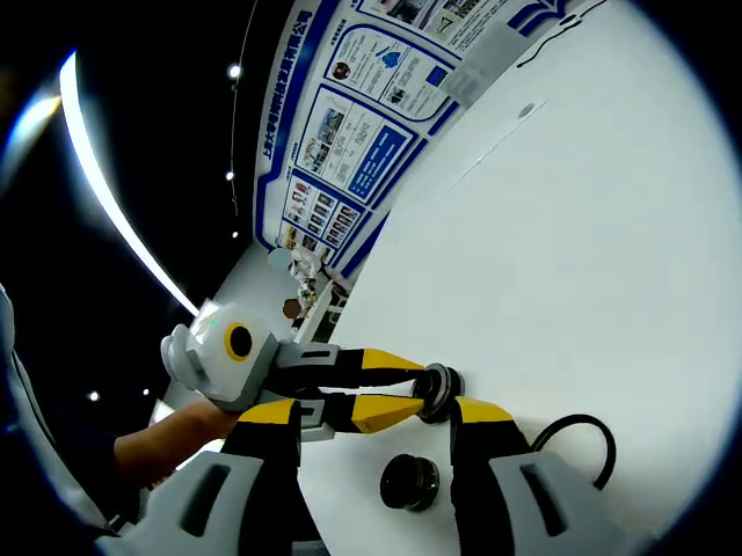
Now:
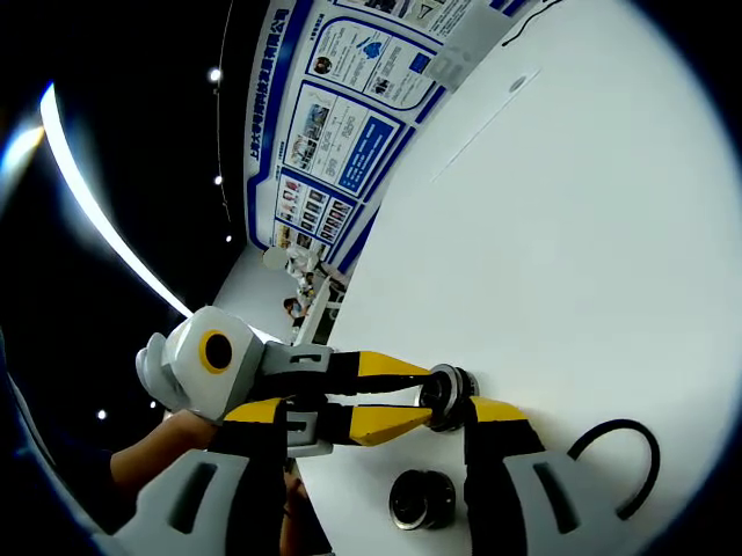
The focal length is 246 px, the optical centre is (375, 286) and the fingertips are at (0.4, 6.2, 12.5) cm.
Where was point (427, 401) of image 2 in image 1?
[419, 393]
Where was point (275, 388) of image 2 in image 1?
[287, 380]
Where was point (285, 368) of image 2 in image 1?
[297, 362]
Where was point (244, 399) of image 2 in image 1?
[258, 386]
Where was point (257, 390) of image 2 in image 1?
[271, 380]
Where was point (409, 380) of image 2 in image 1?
[405, 374]
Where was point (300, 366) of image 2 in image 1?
[311, 361]
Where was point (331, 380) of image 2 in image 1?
[337, 372]
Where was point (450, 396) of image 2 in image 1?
[439, 390]
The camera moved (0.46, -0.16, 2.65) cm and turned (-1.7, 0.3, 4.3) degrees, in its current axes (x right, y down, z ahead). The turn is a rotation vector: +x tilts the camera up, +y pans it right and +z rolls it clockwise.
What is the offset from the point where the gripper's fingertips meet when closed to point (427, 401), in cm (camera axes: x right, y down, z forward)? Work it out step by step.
Same point in image 1: (419, 393)
Lens distortion: too large to triangulate
Depth by eye ≈ 13.9 cm
Right of the camera ≈ 3.2 cm
Down from the camera ≈ 7.1 cm
Offset = (right, down, depth) - fingertips = (3.2, 7.1, 13.9) - (0.4, 6.2, 12.5) = (2.8, 0.9, 1.4) cm
Would closing now pinch that exact spot? maybe
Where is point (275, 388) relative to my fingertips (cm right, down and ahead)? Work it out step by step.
Same point in image 1: (287, 380)
Lens distortion: too large to triangulate
Depth by eye ≈ 15.8 cm
Right of the camera ≈ -7.3 cm
Down from the camera ≈ 7.4 cm
Offset = (right, down, depth) - fingertips = (-7.3, 7.4, 15.8) - (0.4, 6.2, 12.5) = (-7.7, 1.2, 3.3) cm
Would closing now pinch that exact spot? no
